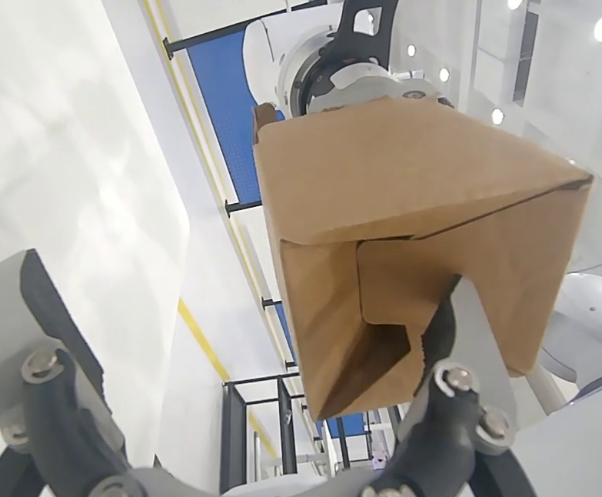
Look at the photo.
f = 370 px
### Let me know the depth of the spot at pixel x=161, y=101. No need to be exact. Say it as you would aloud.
Two thousand four hundred eighteen millimetres.

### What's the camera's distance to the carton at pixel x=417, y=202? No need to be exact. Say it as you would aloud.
Ninety-four millimetres.

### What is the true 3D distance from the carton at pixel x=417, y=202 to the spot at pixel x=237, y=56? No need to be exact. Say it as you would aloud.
Three thousand ninety-nine millimetres.

